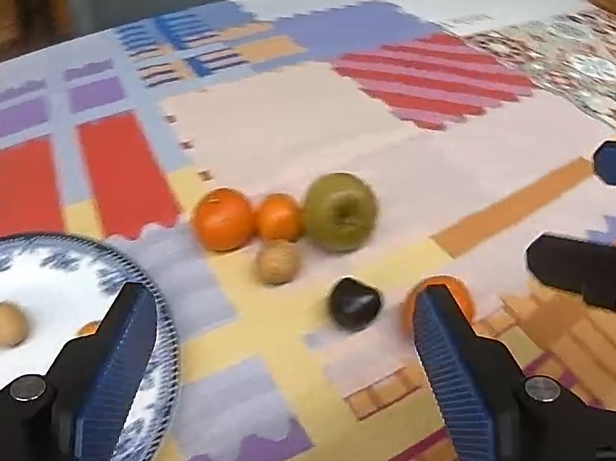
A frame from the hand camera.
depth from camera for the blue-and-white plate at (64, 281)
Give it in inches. ~11.4 inches.
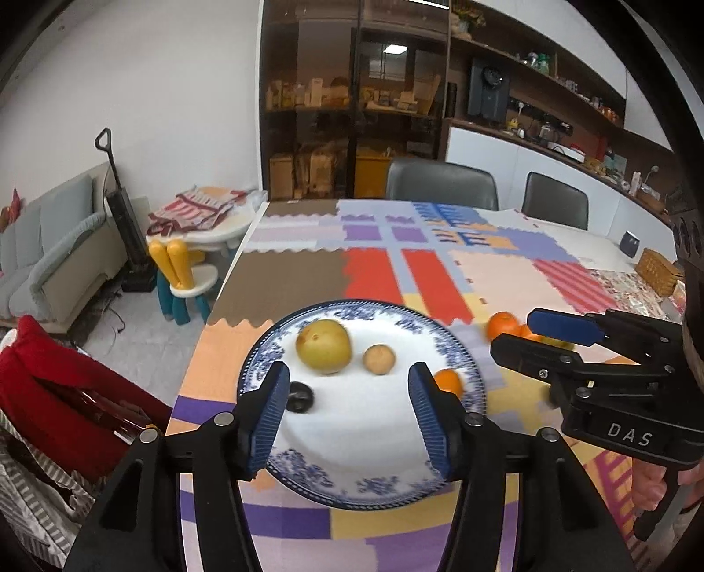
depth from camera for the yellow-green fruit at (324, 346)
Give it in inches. ~8.5 inches.
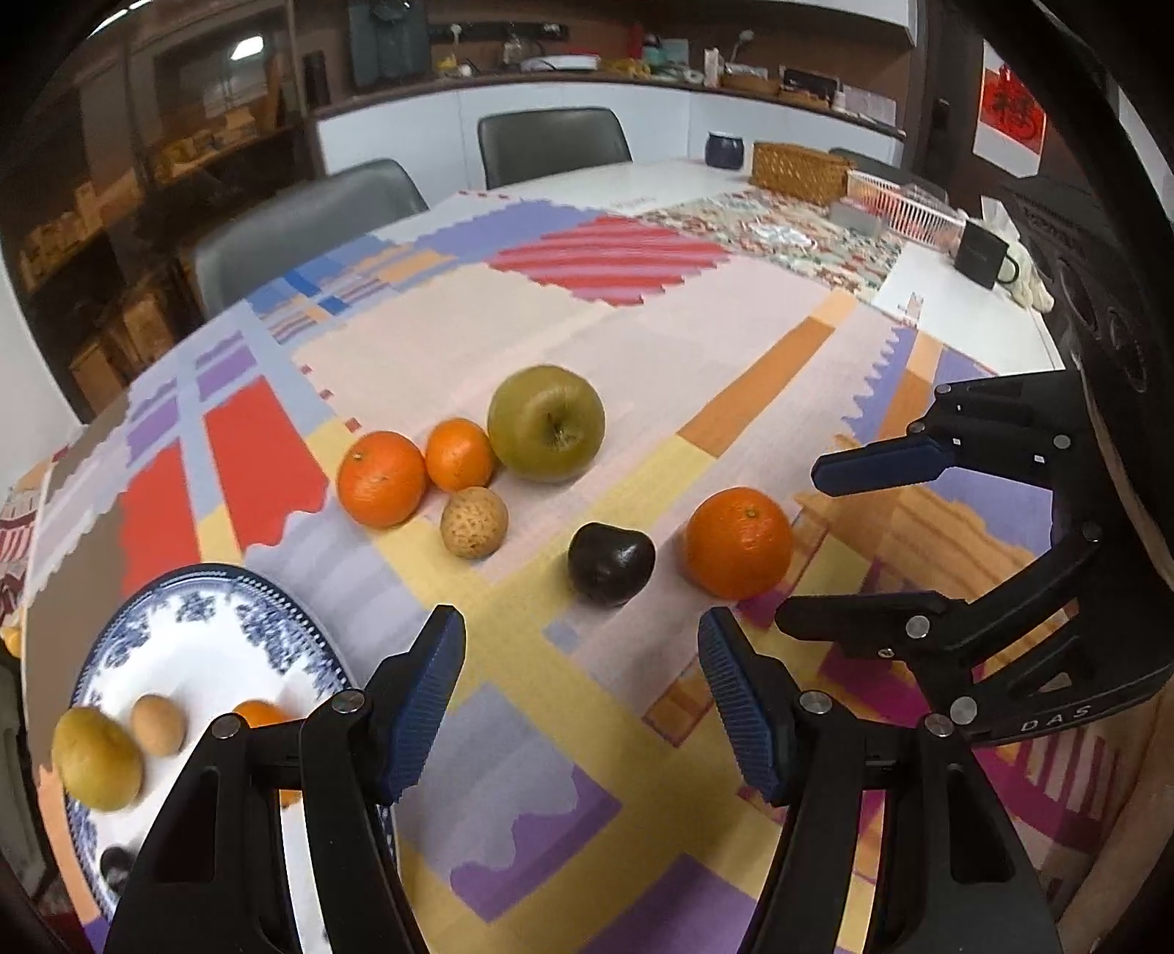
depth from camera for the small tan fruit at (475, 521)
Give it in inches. ~6.3 inches.
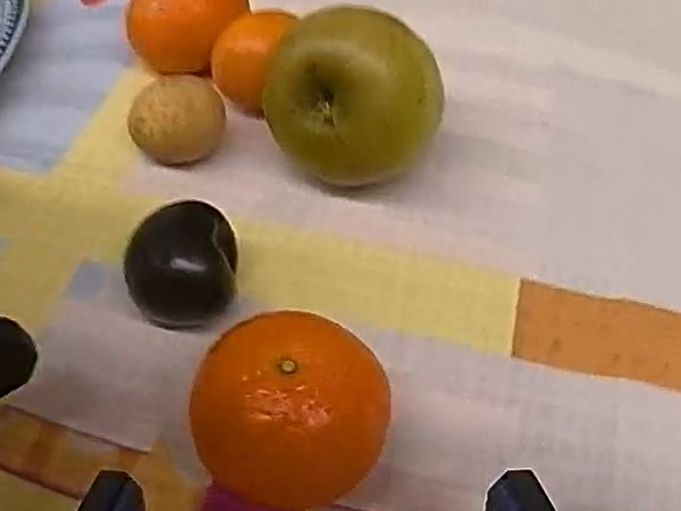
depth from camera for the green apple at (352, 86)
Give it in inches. ~6.8 inches.
